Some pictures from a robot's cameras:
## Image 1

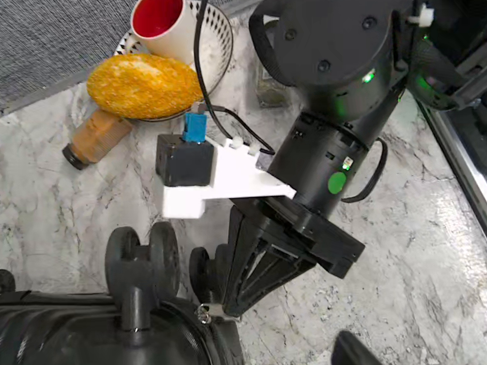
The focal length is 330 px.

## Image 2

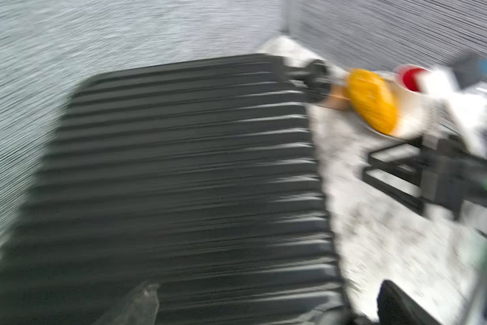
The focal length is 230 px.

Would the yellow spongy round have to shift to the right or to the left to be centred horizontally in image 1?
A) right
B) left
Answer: A
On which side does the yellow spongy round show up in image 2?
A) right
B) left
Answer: A
